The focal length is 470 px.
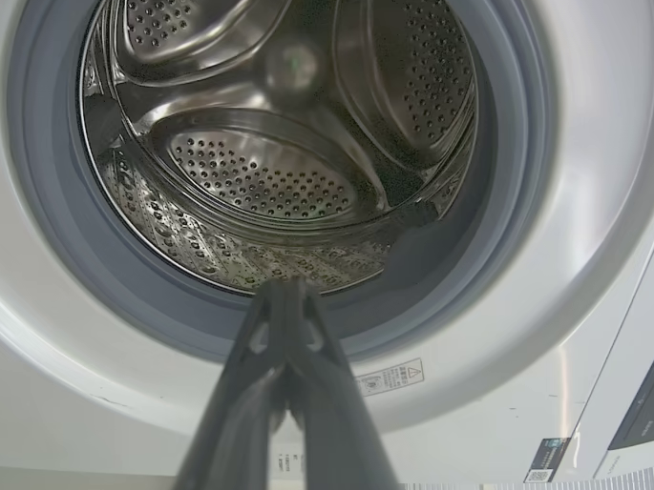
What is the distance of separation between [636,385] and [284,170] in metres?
0.51

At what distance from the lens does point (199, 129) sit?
0.68 meters

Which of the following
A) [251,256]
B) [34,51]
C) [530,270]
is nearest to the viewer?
[34,51]

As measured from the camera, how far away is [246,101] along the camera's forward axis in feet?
2.17

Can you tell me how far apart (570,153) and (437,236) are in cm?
11.1

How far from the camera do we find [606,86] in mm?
282

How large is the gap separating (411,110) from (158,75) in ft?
1.16

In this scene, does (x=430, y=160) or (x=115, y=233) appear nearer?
(x=115, y=233)

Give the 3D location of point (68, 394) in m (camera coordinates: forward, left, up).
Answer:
(0.381, 0.221, -0.128)

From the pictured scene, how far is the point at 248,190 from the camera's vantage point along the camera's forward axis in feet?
2.41

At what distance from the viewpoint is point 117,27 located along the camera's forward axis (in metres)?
0.61

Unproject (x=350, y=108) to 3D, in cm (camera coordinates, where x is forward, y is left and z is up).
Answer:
(66.9, -3.2, 19.1)

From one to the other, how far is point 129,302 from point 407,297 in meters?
0.22

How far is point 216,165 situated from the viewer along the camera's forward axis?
0.71 metres

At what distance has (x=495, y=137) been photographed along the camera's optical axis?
0.975 ft

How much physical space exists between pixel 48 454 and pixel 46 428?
0.04 meters

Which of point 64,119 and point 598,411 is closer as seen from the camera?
point 64,119

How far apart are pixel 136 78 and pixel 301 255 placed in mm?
345

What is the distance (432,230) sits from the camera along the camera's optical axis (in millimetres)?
390

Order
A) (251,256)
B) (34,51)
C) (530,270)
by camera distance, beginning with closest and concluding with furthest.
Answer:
(34,51), (530,270), (251,256)

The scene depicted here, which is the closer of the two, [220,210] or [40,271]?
[40,271]

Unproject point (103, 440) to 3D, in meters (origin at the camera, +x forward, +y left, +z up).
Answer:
(0.413, 0.207, -0.182)

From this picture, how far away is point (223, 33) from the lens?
616 mm
